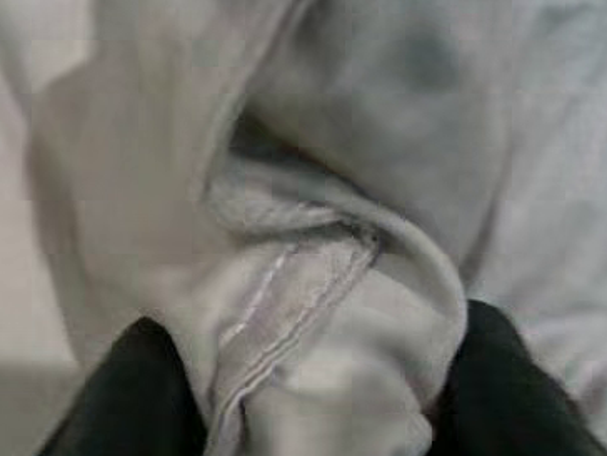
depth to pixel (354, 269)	7 centimetres
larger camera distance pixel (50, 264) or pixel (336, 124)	pixel (50, 264)
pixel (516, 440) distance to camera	6 centimetres
